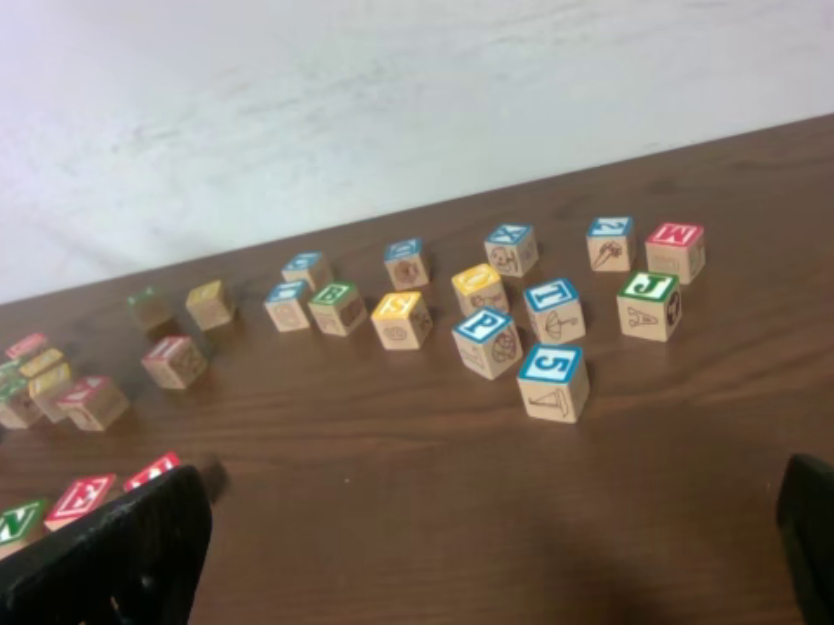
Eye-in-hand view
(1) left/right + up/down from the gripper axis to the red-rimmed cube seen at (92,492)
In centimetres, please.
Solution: 22.4 centimetres left, 15.6 centimetres down
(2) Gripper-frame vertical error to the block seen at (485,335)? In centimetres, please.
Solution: 8.7 centimetres down
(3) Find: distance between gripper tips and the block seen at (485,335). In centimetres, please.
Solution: 25.1 centimetres
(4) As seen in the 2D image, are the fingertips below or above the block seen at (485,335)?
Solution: below
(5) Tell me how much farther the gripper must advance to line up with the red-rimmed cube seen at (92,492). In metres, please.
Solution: 0.173 metres
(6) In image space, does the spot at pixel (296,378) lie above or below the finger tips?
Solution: above
